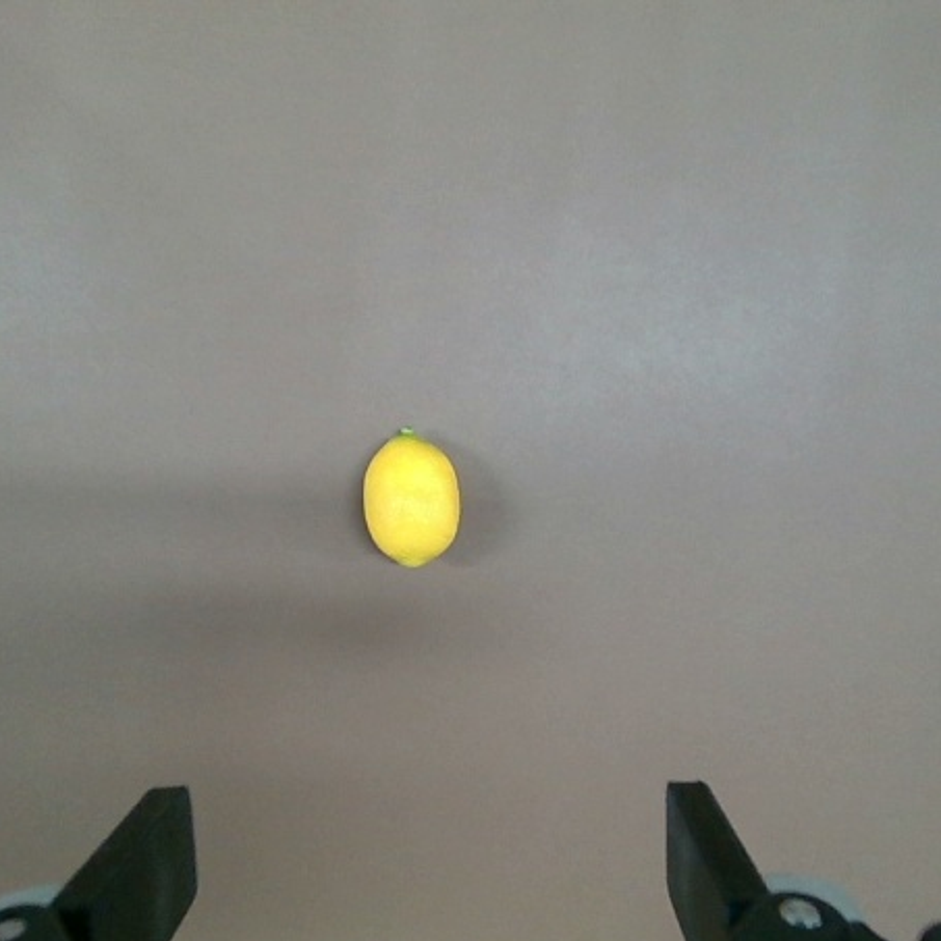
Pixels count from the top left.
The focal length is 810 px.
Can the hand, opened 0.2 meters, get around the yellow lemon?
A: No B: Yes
B
